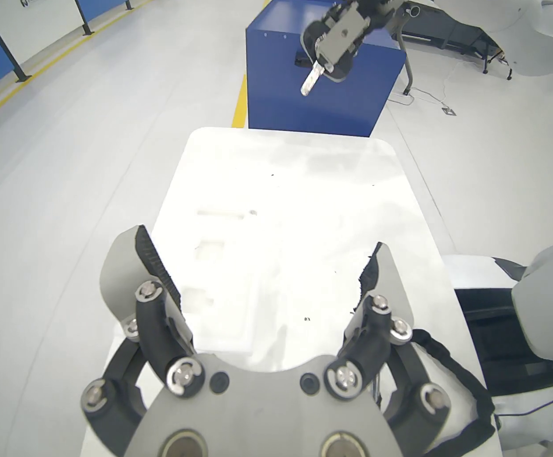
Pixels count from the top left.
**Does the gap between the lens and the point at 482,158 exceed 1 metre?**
Yes

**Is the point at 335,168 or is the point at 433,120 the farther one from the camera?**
The point at 433,120 is deeper.

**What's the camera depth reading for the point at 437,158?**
Around 1.62 metres.

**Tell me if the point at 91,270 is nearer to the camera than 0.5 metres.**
No

